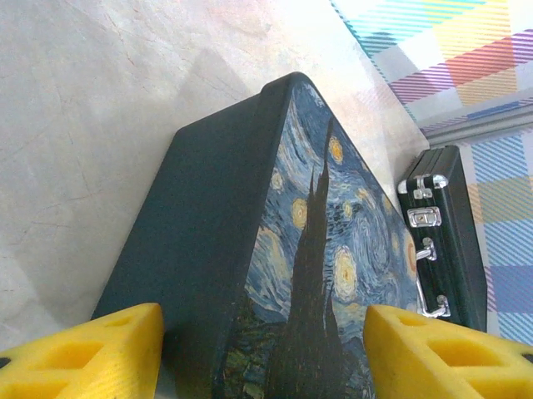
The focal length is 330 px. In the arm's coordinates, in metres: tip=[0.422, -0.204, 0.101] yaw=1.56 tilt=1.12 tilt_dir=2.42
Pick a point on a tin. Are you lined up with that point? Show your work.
Tin: at (333, 249)
Where the gripper would land if it went straight down: (261, 323)
Error right in the picture ≈ 0.047 m
Error up in the picture ≈ 0.027 m
Picture right, in the arm's axes = (cos(yaw), sin(yaw)) = (cos(1.56), sin(1.56)) = (0.011, 1.000)
Picture up, in the arm's axes = (-sin(yaw), cos(yaw)) = (-1.000, 0.011)
Move = error right × picture right + error up × picture up = 0.047 × (0.011, 1.000) + 0.027 × (-1.000, 0.011) = (-0.026, 0.047) m
New position = tip + move = (0.422, -0.204) + (-0.026, 0.047) = (0.396, -0.157) m
Length of the move = √((-0.026)² + 0.047²) = 0.054 m
Lined up (within 0.02 m)? 0.054 ≥ 0.02, so no
